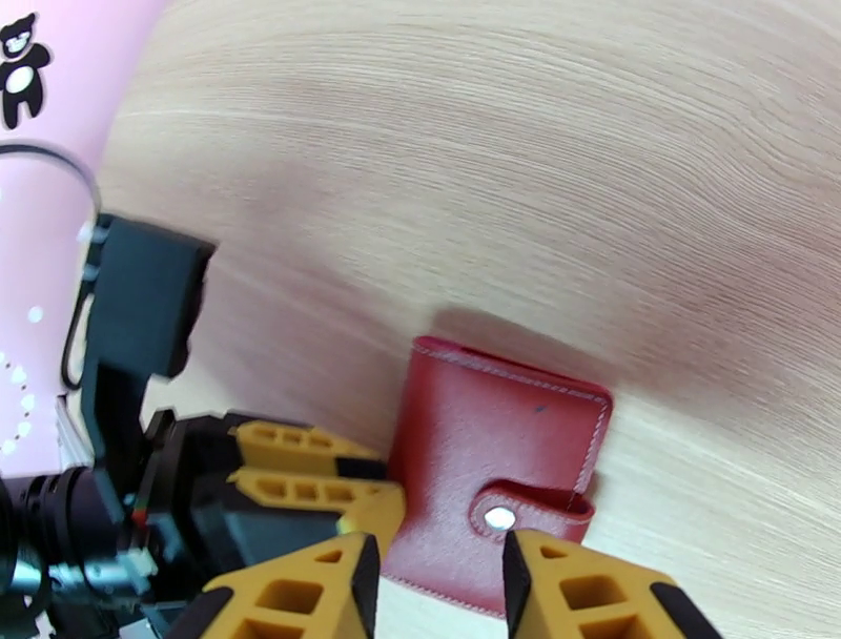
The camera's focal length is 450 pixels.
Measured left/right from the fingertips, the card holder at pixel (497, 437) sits 0.7 inches to the right.
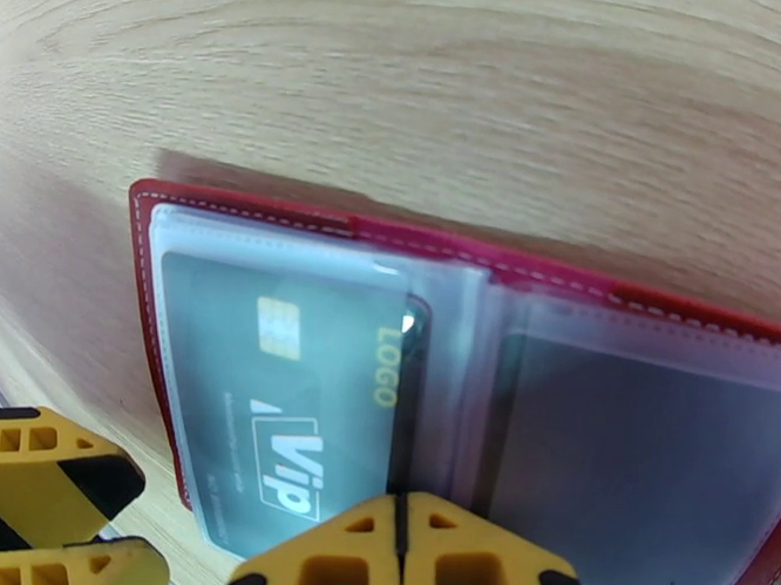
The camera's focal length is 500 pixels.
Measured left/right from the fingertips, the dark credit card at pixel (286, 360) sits 0.9 inches to the left.
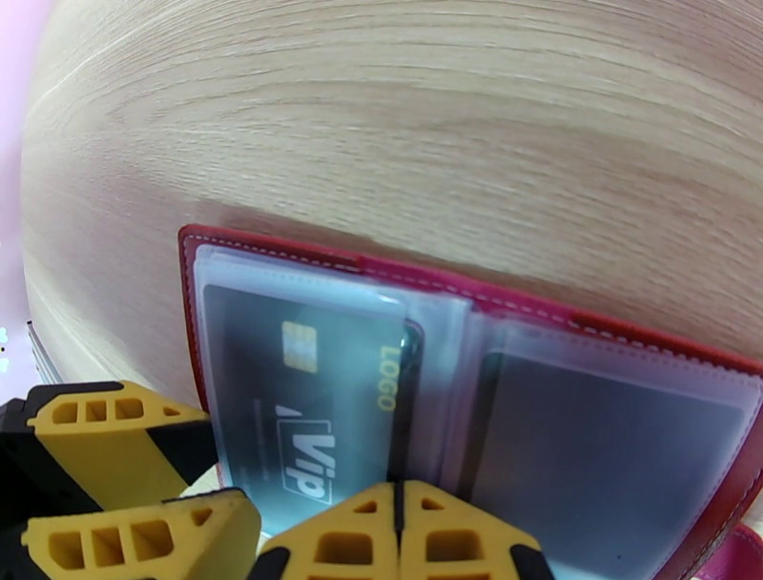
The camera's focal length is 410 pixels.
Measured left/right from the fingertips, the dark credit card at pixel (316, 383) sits 0.8 inches to the left.
